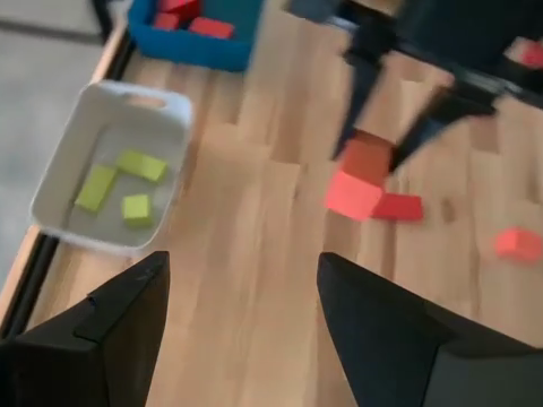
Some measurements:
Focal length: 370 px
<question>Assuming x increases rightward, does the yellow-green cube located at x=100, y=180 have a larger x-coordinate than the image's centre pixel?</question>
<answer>no</answer>
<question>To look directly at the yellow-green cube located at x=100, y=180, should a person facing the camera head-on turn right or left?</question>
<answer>right</answer>
